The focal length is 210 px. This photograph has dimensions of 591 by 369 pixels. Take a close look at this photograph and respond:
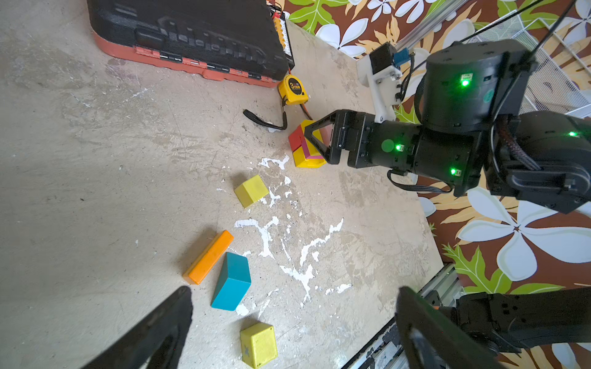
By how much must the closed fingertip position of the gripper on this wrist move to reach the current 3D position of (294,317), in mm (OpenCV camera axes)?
(0, 127, 195)

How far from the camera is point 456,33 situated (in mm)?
671

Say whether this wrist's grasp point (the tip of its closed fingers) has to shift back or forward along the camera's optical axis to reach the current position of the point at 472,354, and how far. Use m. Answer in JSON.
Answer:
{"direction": "back", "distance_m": 0.034}

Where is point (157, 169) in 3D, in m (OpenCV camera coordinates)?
(-0.162, -0.014, 0.245)

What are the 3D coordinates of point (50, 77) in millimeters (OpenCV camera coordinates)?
(-250, -101, 212)

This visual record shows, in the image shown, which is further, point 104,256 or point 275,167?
point 275,167

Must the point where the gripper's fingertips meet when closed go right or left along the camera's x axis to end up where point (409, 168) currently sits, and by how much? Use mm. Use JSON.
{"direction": "right", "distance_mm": 138}

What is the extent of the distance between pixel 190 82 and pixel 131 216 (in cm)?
19.6

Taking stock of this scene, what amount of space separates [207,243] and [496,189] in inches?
12.21

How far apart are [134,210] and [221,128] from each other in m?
0.154

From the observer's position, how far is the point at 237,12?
33.6 centimetres

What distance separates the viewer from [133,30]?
0.751ft

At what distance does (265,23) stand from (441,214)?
2.471ft

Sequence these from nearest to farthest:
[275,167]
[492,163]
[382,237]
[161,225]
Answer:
[492,163]
[161,225]
[275,167]
[382,237]

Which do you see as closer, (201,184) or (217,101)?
(201,184)

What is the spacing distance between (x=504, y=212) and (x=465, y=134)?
1.987ft

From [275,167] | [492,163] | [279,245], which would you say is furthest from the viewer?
[275,167]

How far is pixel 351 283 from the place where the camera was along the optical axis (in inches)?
14.87

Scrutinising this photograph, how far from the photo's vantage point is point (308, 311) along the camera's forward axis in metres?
0.306

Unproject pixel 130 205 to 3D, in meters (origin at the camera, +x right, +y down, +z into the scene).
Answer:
(-0.173, 0.023, 0.217)

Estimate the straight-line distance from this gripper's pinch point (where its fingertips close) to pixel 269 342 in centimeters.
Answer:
18.3

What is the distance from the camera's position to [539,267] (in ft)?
1.781

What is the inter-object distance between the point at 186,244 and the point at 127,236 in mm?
55

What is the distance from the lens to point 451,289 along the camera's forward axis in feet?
2.010

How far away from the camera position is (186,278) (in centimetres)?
22.8

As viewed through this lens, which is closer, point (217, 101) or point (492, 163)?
point (492, 163)

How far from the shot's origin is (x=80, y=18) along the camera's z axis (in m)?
0.246
